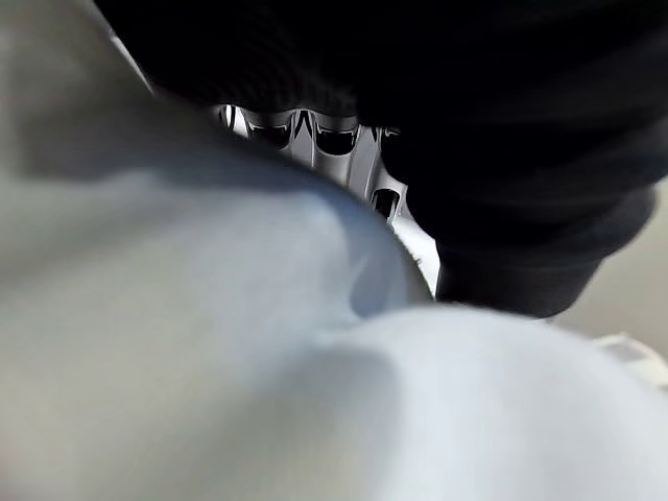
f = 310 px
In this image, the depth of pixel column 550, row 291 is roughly 3.0in.
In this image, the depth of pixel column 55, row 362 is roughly 2.1in.
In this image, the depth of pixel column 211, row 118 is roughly 3.1in.
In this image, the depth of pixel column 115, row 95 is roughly 2.7in.
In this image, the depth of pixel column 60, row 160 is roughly 2.6in.
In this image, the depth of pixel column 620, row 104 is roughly 1.6in.
